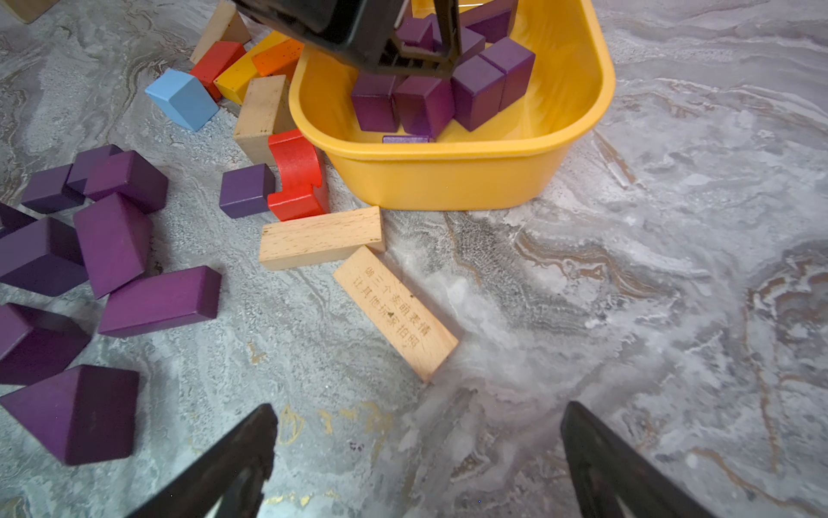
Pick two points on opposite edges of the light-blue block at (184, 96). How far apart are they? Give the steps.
Physical span ~ 3.8 cm
Edge pixels: (166, 115), (200, 82)
Span in the image = sqrt((200 - 166)**2 + (115 - 82)**2) = 47 px
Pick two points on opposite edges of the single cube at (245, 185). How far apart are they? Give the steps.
Physical span ~ 3.2 cm
Edge pixels: (242, 168), (252, 214)
Span in the image = sqrt((252 - 242)**2 + (214 - 168)**2) = 47 px
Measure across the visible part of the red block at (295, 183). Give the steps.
Physical span ~ 5.9 cm
Edge pixels: (289, 131), (300, 218)
Span in the image = sqrt((300 - 289)**2 + (218 - 131)**2) = 88 px
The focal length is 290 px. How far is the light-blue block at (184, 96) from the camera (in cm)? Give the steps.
Distance from the camera = focal length * physical span / span in the image = 290 * 3.8 / 47 = 23.4 cm
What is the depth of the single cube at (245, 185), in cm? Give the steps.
Distance from the camera = focal length * physical span / span in the image = 290 * 3.2 / 47 = 19.7 cm
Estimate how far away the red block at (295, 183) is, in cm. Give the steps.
Distance from the camera = focal length * physical span / span in the image = 290 * 5.9 / 88 = 19.4 cm
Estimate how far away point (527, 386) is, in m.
0.145
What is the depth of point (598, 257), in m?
0.170
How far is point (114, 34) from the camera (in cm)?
33.6
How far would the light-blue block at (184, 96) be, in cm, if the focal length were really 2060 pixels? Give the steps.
Distance from the camera = focal length * physical span / span in the image = 2060 * 3.8 / 47 = 166.6 cm
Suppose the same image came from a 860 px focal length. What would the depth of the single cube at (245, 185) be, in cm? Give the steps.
Distance from the camera = focal length * physical span / span in the image = 860 * 3.2 / 47 = 58.6 cm
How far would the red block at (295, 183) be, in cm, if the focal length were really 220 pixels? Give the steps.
Distance from the camera = focal length * physical span / span in the image = 220 * 5.9 / 88 = 14.8 cm
